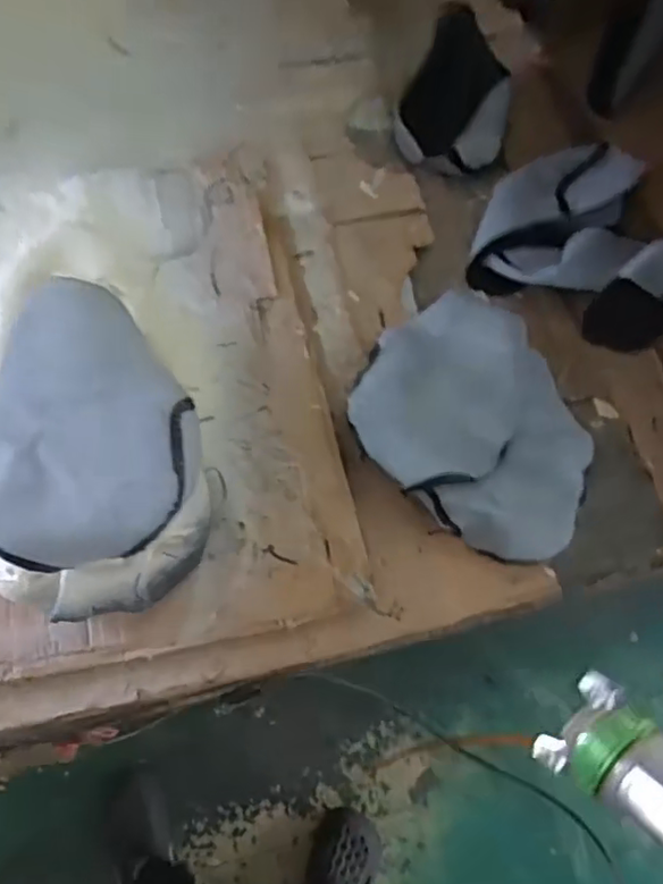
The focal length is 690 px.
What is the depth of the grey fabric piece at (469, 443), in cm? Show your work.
Edge pixels: (403, 323), (553, 559)
Physical size ~ 30.4 cm
Size in the image = sqrt((553 - 403)**2 + (559 - 323)**2) = 280 px
Depth = focal length * physical size / size in the image = 690 * 30.4 / 280 = 74.9 cm
